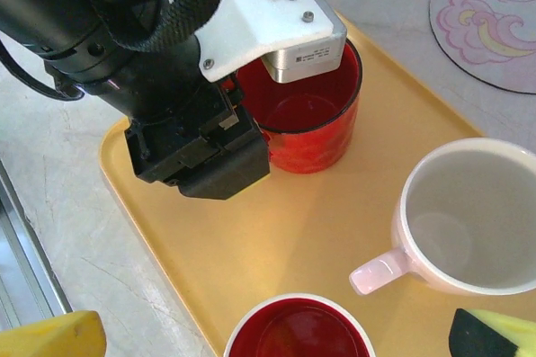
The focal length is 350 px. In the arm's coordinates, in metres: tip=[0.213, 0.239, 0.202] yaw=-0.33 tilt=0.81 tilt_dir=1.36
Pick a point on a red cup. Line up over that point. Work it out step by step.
Red cup: at (308, 113)
Where the gripper would land: (306, 325)
Offset right in the picture ~ 0.008 m
Offset up in the picture ~ 0.175 m
Picture right, in the arm's axes = (cos(yaw), sin(yaw)) = (cos(-0.33), sin(-0.33)) = (0.946, -0.324)
Picture up, in the arm's axes = (-sin(yaw), cos(yaw)) = (0.324, 0.946)
Move = offset right * picture right + offset up * picture up = 0.008 * (0.946, -0.324) + 0.175 * (0.324, 0.946) = (0.064, 0.163) m
Target = tip + move = (0.213, 0.239) + (0.064, 0.163) = (0.277, 0.402) m
Distance to move = sqrt(0.064**2 + 0.163**2) = 0.175 m
Lined up before moving (within 0.02 m)? 0.175 >= 0.02, so no
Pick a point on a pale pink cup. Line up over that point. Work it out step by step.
Pale pink cup: at (483, 216)
Where the gripper would land: (306, 325)
Offset right in the picture ~ 0.120 m
Offset up in the picture ~ 0.066 m
Picture right, in the arm's axes = (cos(yaw), sin(yaw)) = (cos(-0.33), sin(-0.33)) = (0.946, -0.324)
Picture up, in the arm's axes = (-sin(yaw), cos(yaw)) = (0.324, 0.946)
Move = offset right * picture right + offset up * picture up = 0.120 * (0.946, -0.324) + 0.066 * (0.324, 0.946) = (0.135, 0.024) m
Target = tip + move = (0.213, 0.239) + (0.135, 0.024) = (0.348, 0.263) m
Distance to move = sqrt(0.135**2 + 0.024**2) = 0.137 m
Lined up before moving (within 0.02 m)? 0.137 >= 0.02, so no
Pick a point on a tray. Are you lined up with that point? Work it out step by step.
Tray: at (285, 222)
Where the gripper would land: (306, 325)
Offset right in the picture ~ -0.015 m
Offset up in the picture ~ 0.081 m
Picture right, in the arm's axes = (cos(yaw), sin(yaw)) = (cos(-0.33), sin(-0.33)) = (0.946, -0.324)
Picture up, in the arm's axes = (-sin(yaw), cos(yaw)) = (0.324, 0.946)
Move = offset right * picture right + offset up * picture up = -0.015 * (0.946, -0.324) + 0.081 * (0.324, 0.946) = (0.012, 0.081) m
Target = tip + move = (0.213, 0.239) + (0.012, 0.081) = (0.225, 0.320) m
Distance to move = sqrt(0.012**2 + 0.081**2) = 0.082 m
Lined up (within 0.02 m)? 0.082 >= 0.02, so no
